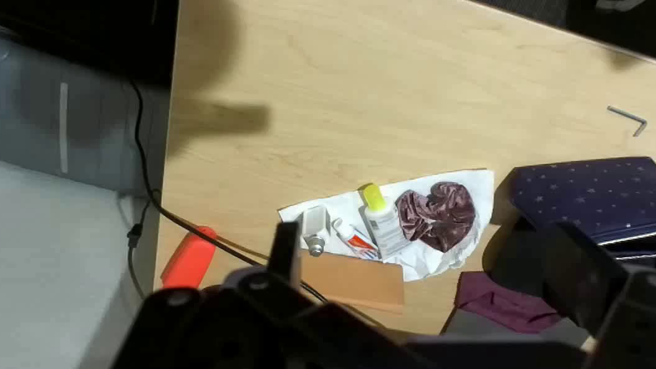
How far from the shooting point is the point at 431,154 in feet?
1.83

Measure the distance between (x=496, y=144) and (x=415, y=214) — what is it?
0.429 feet

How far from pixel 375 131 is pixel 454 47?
12.7 centimetres

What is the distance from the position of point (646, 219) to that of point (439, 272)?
26.4cm

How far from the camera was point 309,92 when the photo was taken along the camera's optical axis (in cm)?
51.2

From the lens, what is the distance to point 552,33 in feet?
1.57

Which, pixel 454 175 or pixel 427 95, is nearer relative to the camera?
pixel 427 95

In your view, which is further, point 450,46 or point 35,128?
point 35,128

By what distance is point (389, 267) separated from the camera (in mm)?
647

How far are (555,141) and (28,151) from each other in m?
1.22

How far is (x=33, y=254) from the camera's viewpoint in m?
1.04

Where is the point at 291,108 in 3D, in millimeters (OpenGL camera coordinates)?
(-41, 86, -523)

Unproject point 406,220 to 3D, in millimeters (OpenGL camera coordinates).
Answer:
(102, -47, -585)

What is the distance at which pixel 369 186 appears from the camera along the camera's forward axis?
22.63 inches

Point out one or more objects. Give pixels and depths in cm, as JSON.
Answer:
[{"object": "yellow-capped bottle", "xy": [386, 227], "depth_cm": 58.8}, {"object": "white sheet", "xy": [480, 180], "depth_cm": 57.0}, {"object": "hex key", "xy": [627, 115], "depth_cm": 53.5}, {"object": "tube", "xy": [354, 238], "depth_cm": 61.3}, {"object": "starred blue pouch", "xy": [598, 196], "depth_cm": 51.9}, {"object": "dusky scrunchie", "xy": [453, 209], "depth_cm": 57.2}]

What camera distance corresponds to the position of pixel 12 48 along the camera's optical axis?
41.50 inches

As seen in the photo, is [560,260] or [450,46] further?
[450,46]

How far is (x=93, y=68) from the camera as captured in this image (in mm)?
1097
